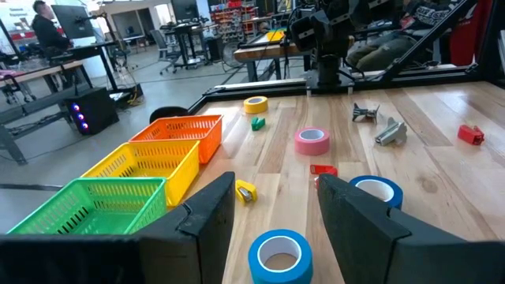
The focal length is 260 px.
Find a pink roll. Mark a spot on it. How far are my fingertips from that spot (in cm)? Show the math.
Where the fingertips would meet: at (278, 188), depth ~ 11.0 cm
Pink roll: at (311, 137), depth ~ 46.4 cm
Ahead = object depth - fingertip depth = 46.4 - 11.0 = 35.4 cm
Right of the fingertips ~ 9.3 cm
Down from the fingertips ~ -3.1 cm
Straight-line distance = sqrt(ahead**2 + right**2 + down**2) = sqrt(35.4**2 + 9.3**2 + (-3.1)**2) = 36.7 cm
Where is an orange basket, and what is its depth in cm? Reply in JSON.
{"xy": [199, 127], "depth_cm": 53.6}
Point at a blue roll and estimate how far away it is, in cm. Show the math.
Pixel: (278, 241)
Edge pixels: (248, 256), (311, 256)
Size in the image = 311 - 248 = 63 px
Physical size ~ 5.9 cm
Depth = focal length * physical size / size in the image = 260 * 5.9 / 63 = 24.3 cm
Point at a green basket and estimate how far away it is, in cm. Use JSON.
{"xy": [104, 205], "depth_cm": 37.0}
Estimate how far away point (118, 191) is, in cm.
35.2
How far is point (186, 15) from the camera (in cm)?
495.5
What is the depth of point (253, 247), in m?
0.26
